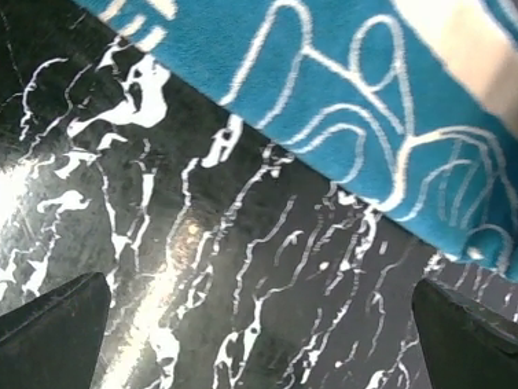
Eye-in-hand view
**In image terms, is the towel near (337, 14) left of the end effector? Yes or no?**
no

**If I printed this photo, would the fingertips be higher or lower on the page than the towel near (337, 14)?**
lower

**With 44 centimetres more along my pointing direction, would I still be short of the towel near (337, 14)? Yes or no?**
no

